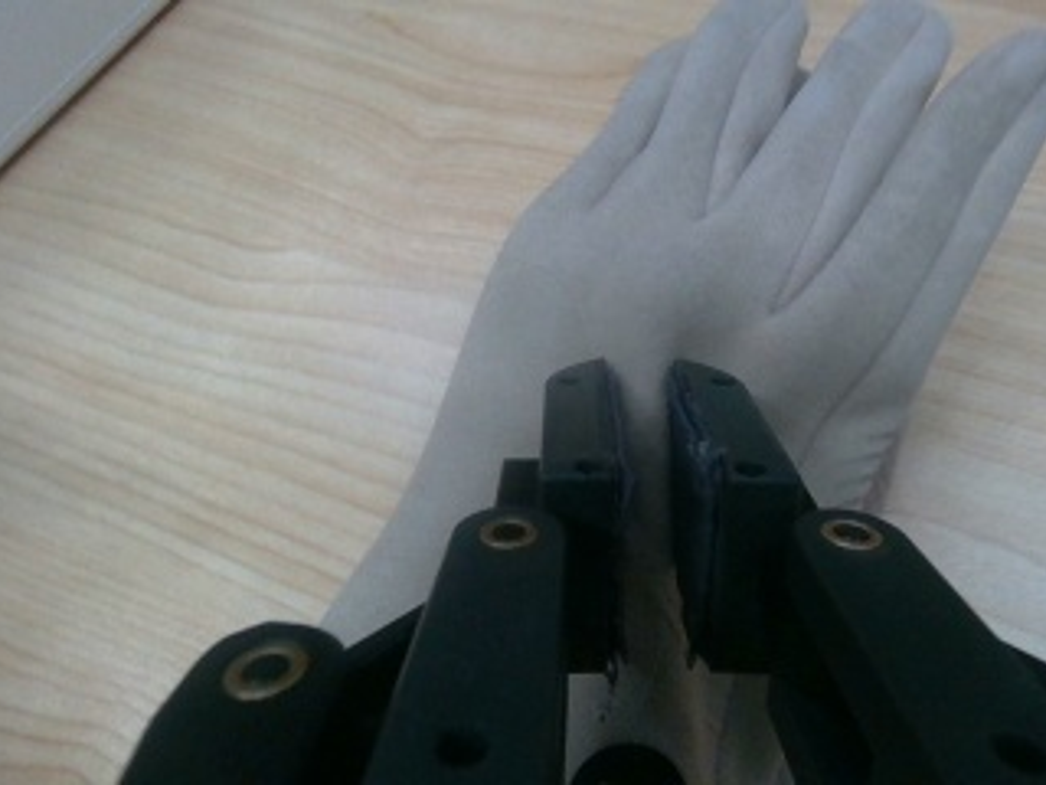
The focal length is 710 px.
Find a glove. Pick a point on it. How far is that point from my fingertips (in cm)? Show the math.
Where the fingertips would meet: at (623, 433), depth ~ 11.2 cm
Glove: at (759, 237), depth ~ 11.0 cm
Forward = object depth - fingertip depth = 11.0 - 11.2 = -0.2 cm
Right of the fingertips ~ 2.1 cm
Down from the fingertips ~ -3.0 cm
Distance = sqrt(forward**2 + right**2 + down**2) = sqrt((-0.2)**2 + 2.1**2 + (-3.0)**2) = 3.7 cm
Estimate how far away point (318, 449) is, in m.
0.160
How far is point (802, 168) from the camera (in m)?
0.120
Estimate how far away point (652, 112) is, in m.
0.147
